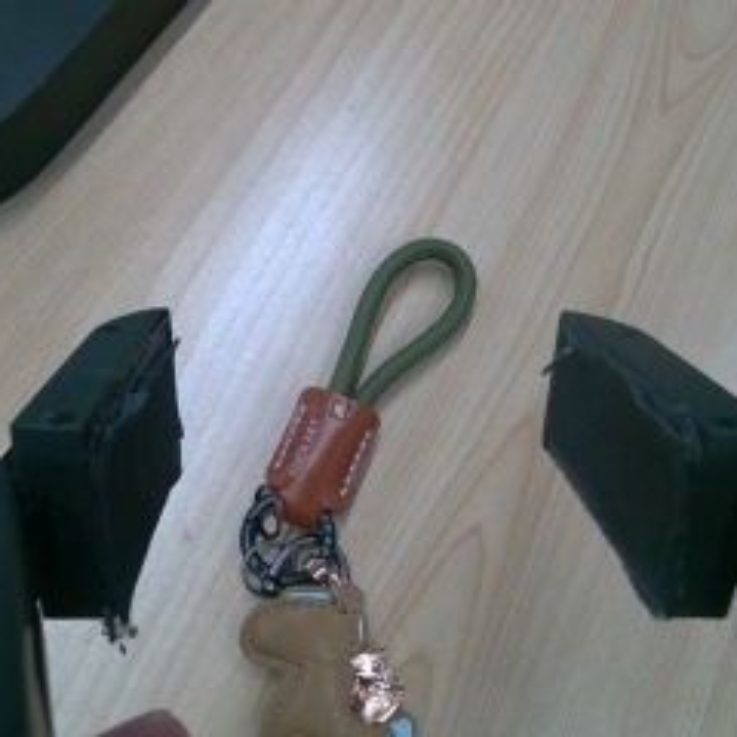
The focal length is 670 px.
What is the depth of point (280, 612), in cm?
18.2
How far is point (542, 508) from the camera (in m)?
0.205
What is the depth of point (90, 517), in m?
0.077
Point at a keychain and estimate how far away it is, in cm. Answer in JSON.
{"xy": [339, 698], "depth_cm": 17.8}
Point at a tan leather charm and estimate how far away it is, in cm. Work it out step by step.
Location: (323, 449)
Endpoints: (292, 523), (349, 401)
Size in the image = √((349 - 292)² + (523 - 401)²) = 135 px
Real size ≈ 3.9 cm
Depth = focal length · real size / size in the image = 670 · 3.9 / 135 = 19.4 cm
